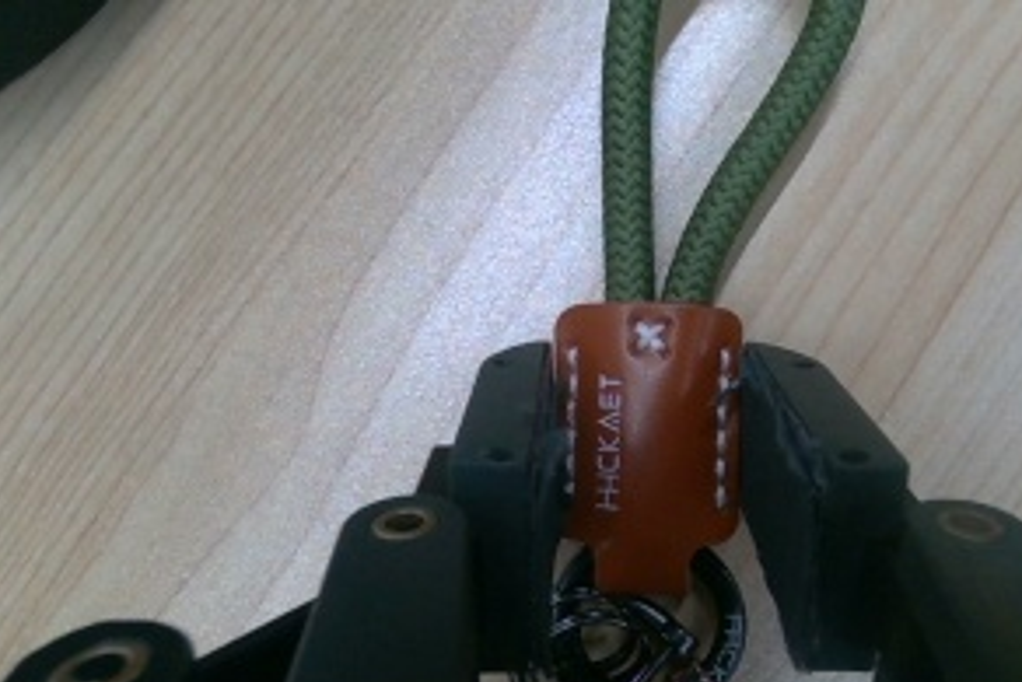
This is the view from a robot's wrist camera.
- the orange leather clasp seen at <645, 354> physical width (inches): 0.8
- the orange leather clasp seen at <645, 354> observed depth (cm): 8.8
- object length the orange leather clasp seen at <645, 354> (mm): 34
